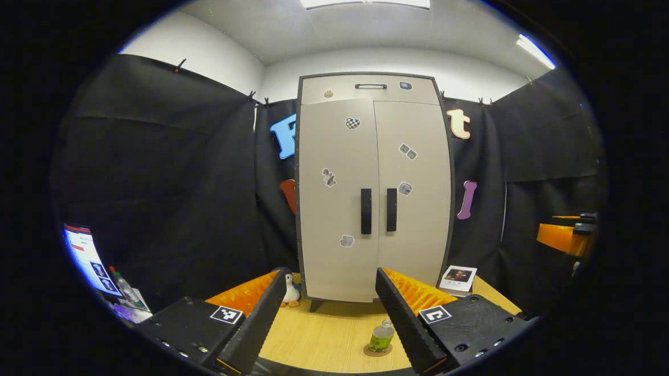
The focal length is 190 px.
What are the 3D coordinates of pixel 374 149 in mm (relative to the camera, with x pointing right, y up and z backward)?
(112, 124, -498)

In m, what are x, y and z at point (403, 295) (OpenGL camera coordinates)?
(0.047, -0.083, -0.098)

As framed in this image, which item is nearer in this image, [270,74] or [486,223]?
[486,223]

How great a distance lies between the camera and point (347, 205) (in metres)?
0.521

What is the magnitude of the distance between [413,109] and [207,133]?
988 mm

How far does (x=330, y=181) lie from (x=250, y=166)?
31.44 inches

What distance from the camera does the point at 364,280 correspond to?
20.51 inches

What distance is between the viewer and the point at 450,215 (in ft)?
1.628

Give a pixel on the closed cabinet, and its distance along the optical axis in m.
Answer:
(374, 189), 0.499 m

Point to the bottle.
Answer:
(380, 336)

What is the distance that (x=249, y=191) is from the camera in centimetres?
109.6

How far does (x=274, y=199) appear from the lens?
117.8 cm

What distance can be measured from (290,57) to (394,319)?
2319 millimetres

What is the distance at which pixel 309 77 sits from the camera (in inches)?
22.58

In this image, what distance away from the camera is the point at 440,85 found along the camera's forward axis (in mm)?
1116

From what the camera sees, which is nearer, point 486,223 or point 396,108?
point 396,108

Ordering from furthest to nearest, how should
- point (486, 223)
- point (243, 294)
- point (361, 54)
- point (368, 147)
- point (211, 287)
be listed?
1. point (361, 54)
2. point (486, 223)
3. point (211, 287)
4. point (368, 147)
5. point (243, 294)

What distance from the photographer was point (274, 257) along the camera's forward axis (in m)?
1.198

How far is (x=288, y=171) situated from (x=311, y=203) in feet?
2.301
